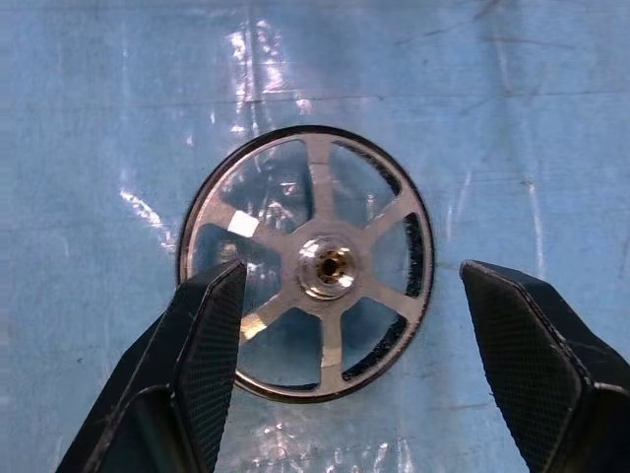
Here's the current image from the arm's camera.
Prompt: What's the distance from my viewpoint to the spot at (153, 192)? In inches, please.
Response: 5.2 in.

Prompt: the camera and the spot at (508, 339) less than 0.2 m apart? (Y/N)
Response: Y.

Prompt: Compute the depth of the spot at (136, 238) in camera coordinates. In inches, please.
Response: 5.2 in.

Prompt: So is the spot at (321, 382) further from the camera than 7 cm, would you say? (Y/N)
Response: Y.

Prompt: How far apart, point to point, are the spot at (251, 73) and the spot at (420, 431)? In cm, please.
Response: 14.4 cm.

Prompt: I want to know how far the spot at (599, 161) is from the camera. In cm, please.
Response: 16.1 cm.

